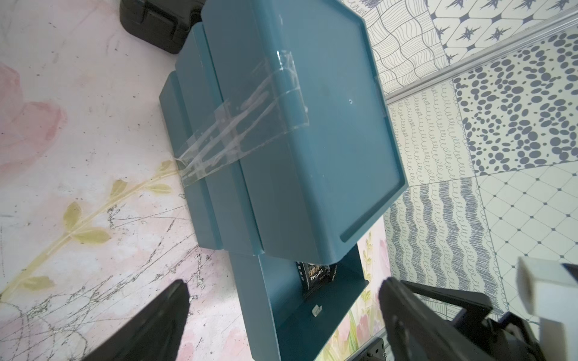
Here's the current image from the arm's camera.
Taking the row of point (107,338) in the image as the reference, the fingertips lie above it.
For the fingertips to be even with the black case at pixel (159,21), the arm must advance 25 centimetres.
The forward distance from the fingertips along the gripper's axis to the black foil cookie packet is 15 centimetres.
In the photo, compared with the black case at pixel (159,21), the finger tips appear lower.
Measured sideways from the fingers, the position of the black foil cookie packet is 5 centimetres right.
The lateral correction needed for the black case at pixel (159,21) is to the left.
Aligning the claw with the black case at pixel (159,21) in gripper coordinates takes 16 centimetres left and 14 centimetres up.
